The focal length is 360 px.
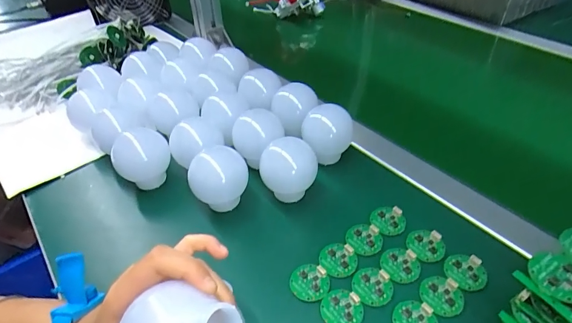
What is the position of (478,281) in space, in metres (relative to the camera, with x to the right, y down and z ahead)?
(0.169, 0.105, 0.318)

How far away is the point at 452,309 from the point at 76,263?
30.3 centimetres

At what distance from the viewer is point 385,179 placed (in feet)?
1.343

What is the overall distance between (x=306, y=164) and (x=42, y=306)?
0.838 ft

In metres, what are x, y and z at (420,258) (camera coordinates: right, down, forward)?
(0.125, 0.090, 0.338)

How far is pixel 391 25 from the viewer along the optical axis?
87.1 centimetres

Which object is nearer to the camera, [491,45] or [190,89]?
[190,89]

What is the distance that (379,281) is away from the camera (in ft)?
1.054

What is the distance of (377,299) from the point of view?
12.26 inches

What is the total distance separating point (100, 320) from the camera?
22.1cm

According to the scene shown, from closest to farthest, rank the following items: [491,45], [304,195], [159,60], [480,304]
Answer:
[480,304] < [304,195] < [159,60] < [491,45]

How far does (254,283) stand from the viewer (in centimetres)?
33.1

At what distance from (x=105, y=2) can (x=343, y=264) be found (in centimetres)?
66.8

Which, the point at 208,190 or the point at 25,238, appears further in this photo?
the point at 25,238

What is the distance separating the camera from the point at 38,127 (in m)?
0.512

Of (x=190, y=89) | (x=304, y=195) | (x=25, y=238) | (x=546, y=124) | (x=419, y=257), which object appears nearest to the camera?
(x=419, y=257)

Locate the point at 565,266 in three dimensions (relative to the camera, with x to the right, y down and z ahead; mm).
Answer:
(182, 68, 236)

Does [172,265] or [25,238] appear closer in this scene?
[172,265]

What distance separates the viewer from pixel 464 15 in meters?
0.788

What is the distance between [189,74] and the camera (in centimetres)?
49.3

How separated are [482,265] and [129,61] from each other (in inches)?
19.56

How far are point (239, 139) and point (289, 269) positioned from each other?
16.1 centimetres

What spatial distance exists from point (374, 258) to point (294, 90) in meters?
0.215
